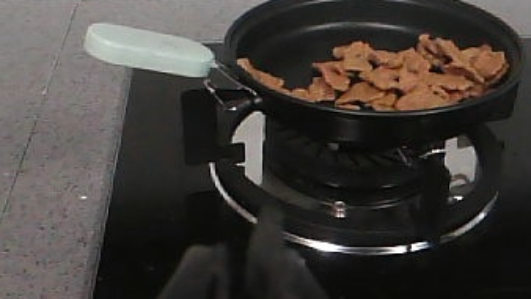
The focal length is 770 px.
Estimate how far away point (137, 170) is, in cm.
47.6
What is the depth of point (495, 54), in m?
0.43
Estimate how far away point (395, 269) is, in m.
0.40
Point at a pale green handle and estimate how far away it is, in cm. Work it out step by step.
Position in the image: (126, 46)
Opposite edges: (84, 38), (213, 62)
Span in pixels = sqrt((213 - 84)**2 + (62 - 38)**2) = 131 px
Real span ~ 6.4 cm
Depth = focal length * real span / span in pixels = 770 * 6.4 / 131 = 37.6 cm
